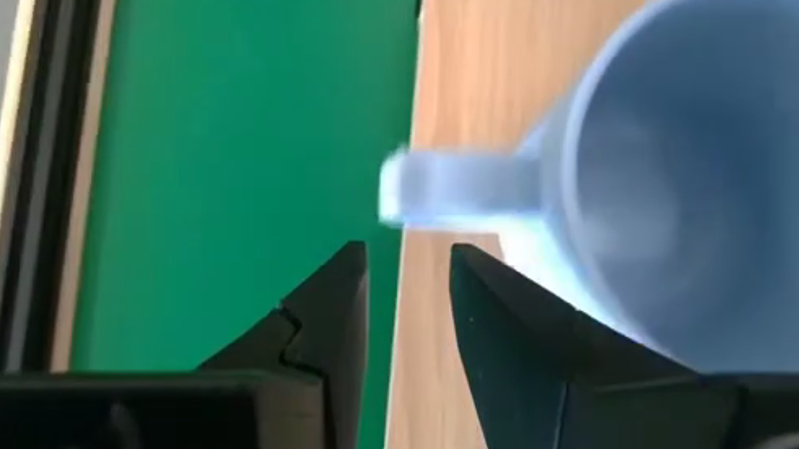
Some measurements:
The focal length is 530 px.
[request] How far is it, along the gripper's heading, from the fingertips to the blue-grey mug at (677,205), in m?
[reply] 0.053 metres
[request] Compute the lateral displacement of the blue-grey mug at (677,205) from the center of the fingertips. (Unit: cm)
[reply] 8.8 centimetres right
